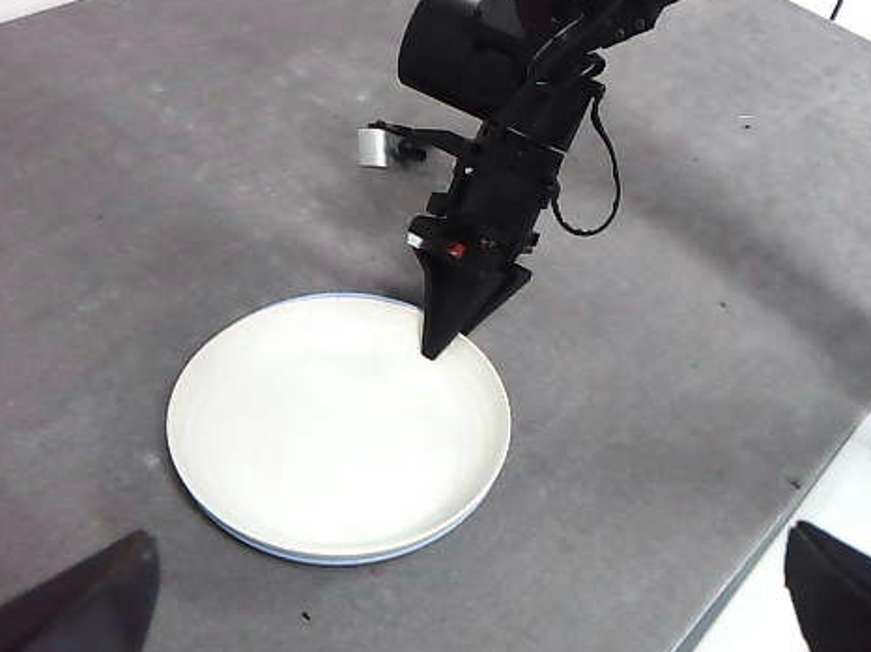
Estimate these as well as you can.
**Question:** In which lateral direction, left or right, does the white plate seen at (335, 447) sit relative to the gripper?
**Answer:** I'd say left.

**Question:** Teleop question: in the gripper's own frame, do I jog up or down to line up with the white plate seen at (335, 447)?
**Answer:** It's down in the gripper's frame.

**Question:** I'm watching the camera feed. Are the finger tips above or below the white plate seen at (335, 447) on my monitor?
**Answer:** The finger tips appear below the white plate seen at (335, 447) in the picture.

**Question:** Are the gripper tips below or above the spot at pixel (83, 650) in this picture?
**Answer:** The gripper tips appear above the spot at pixel (83, 650) in the picture.

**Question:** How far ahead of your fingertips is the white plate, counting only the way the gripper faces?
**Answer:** About 0.362 m, forward only.

